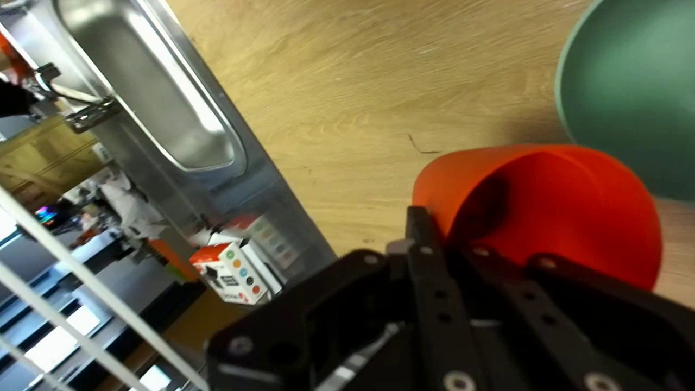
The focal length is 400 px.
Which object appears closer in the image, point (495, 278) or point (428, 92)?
point (495, 278)

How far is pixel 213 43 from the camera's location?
545 mm

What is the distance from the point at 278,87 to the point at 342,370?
47.1 cm

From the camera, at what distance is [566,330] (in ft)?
0.278

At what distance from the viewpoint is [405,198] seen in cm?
53.5

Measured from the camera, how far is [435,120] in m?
0.419

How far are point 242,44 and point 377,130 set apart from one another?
21.0cm

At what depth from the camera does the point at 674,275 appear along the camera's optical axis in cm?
37.9

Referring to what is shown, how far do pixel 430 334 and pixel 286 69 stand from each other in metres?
0.467

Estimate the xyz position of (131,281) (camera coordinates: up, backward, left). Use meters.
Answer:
(-0.819, -3.845, 2.114)

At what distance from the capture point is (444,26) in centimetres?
34.7

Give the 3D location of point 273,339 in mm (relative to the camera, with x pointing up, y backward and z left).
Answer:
(-31, -87, 17)

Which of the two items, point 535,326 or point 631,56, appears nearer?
point 535,326

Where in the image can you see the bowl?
(629,102)

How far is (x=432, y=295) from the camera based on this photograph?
0.316 feet

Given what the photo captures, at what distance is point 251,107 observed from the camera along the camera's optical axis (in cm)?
59.8

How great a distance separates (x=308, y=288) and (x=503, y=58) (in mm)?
304

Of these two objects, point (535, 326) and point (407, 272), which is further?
point (407, 272)
